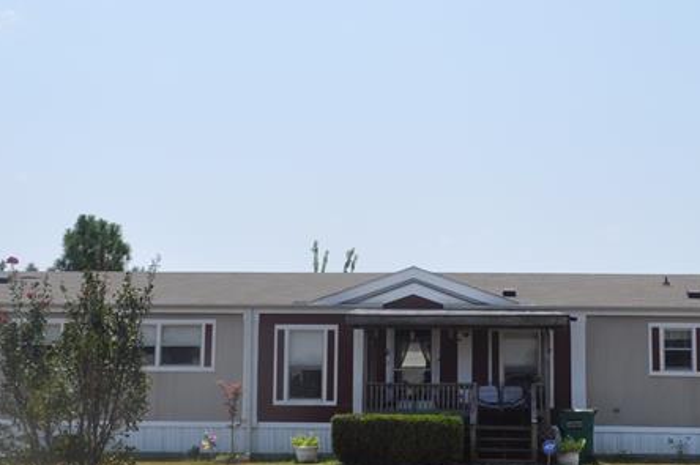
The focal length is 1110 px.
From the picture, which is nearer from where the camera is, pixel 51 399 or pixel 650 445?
pixel 51 399

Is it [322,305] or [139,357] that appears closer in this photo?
[139,357]

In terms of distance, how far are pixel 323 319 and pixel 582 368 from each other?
6.05 m

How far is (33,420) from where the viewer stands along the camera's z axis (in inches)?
356

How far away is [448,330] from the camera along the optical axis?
26.0m

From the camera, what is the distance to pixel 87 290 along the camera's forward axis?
31.0ft

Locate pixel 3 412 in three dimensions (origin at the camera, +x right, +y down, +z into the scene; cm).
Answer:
(-282, 147, 936)

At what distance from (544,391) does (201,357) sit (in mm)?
7866

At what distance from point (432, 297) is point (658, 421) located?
588 cm

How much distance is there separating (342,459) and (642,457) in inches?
272

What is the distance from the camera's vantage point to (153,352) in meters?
25.9

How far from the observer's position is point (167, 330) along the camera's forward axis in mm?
26108

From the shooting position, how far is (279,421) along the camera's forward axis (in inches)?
1005

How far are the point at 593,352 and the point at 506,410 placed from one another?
9.81 ft

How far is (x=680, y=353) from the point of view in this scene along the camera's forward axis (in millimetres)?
25394

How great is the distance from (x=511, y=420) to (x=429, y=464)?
242cm

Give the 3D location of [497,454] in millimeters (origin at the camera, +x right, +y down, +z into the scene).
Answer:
(3144, 4723, 23607)

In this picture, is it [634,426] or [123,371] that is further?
[634,426]

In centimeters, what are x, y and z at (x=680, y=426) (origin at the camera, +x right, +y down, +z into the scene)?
(755, 444, 2511)

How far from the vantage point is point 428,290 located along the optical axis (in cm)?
2562

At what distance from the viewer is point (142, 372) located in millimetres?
9748
